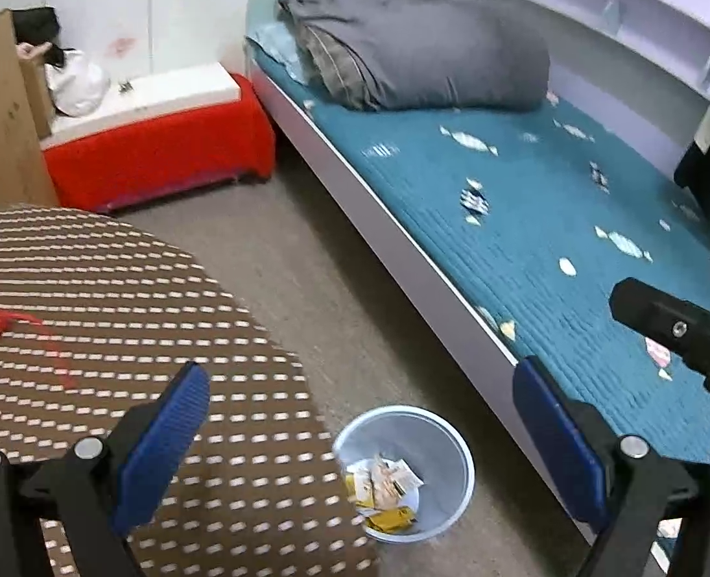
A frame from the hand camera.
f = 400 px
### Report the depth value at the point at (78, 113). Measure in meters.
about 0.955 m

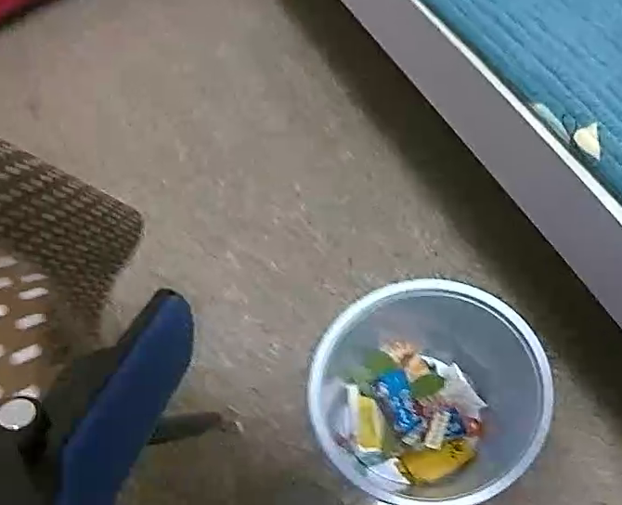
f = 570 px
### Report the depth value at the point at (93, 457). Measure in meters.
about 0.080 m

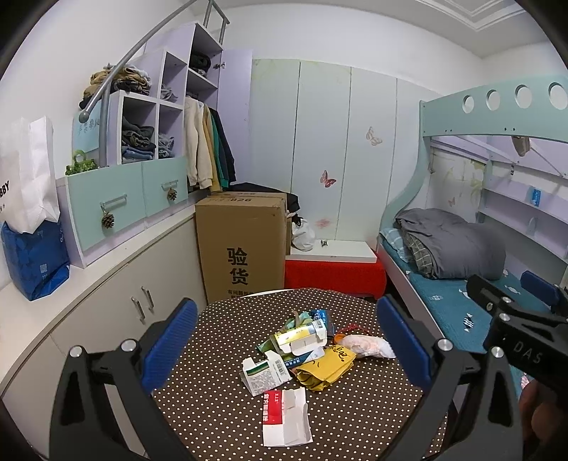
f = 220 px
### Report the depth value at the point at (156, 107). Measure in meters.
about 0.735 m

